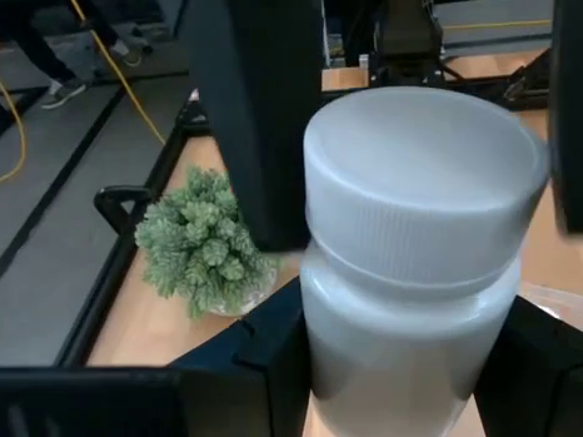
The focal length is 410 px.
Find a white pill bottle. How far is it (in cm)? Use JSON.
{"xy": [428, 163], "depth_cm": 5.9}
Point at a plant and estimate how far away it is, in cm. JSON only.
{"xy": [208, 267], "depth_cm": 35.6}
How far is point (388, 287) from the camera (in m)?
0.06
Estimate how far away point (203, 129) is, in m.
0.67
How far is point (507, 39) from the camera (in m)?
2.37
